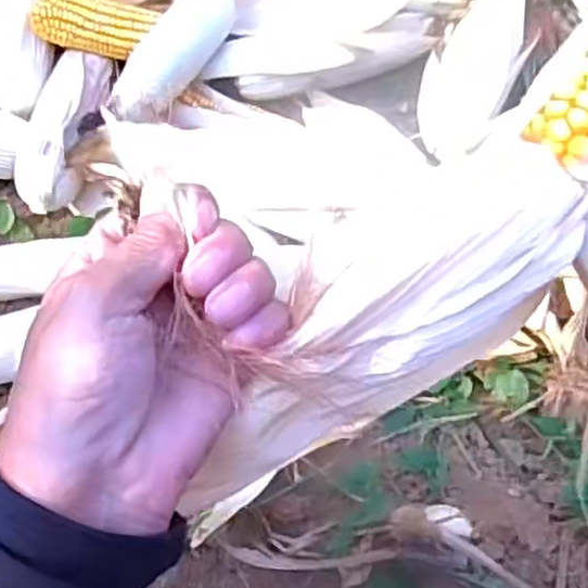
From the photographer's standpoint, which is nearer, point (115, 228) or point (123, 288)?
point (123, 288)

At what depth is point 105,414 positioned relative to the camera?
0.225 metres

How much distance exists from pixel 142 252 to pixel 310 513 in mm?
467

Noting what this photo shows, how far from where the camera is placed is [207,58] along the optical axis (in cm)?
76.4

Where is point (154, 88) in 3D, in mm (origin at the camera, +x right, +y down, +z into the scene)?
(-130, -189, 725)

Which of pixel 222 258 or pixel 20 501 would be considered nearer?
pixel 20 501

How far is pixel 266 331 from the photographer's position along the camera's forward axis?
0.261 m

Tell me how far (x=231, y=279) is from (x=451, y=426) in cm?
48.7

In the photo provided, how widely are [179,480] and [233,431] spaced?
0.038 m

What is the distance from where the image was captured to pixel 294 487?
66.4 cm

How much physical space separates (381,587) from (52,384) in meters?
0.509

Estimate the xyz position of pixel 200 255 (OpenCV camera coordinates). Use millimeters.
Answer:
(-31, -12, 254)

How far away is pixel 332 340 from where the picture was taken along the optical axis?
27.3cm

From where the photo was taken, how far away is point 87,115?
73.3 cm

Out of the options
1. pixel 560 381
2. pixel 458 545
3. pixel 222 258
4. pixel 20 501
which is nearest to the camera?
pixel 20 501

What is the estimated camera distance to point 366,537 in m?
0.630

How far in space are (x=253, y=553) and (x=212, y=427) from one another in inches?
15.74

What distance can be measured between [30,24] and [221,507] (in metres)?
0.503

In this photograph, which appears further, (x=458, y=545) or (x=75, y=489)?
(x=458, y=545)

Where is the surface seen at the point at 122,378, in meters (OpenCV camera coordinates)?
(-0.052, 0.025, 0.229)

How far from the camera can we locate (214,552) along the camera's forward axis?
0.664 meters

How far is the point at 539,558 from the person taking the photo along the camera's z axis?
0.656m

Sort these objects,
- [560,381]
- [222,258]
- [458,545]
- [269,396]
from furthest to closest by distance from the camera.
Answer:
[560,381]
[458,545]
[269,396]
[222,258]
